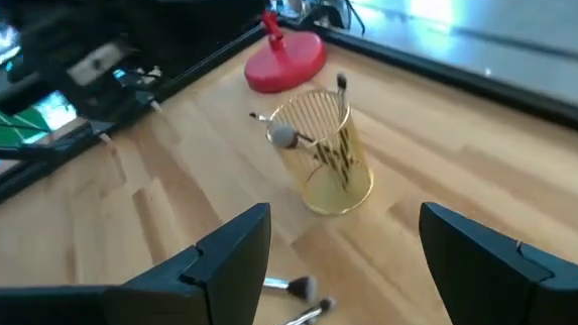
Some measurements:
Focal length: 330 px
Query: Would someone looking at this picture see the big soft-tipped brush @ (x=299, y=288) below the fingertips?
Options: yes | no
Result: yes
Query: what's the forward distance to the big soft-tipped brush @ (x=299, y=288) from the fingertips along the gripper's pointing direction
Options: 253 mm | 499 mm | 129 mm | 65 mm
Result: 129 mm
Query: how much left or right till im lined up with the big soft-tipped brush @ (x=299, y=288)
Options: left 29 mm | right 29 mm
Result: left 29 mm
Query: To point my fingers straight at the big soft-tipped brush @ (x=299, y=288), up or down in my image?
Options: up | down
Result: down
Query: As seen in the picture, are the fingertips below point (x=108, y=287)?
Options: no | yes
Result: no
